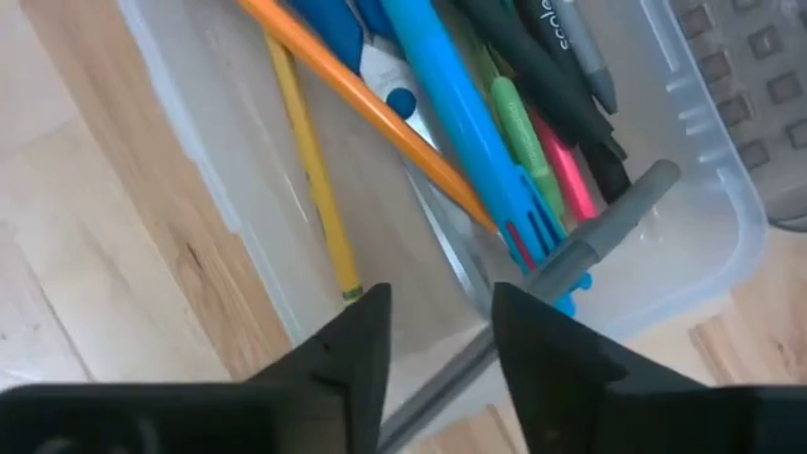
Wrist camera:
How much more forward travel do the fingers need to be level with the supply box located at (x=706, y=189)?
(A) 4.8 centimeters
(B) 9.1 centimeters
A
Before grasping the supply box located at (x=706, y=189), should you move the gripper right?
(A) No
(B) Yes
B
